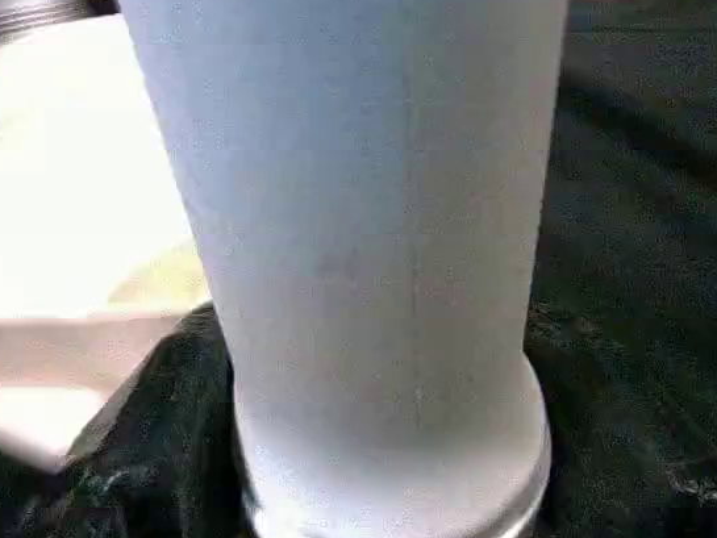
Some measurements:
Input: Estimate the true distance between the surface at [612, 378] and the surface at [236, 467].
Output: 5.7 cm
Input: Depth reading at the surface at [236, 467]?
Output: 7.7 cm
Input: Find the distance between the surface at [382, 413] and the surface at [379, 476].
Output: 1.1 cm
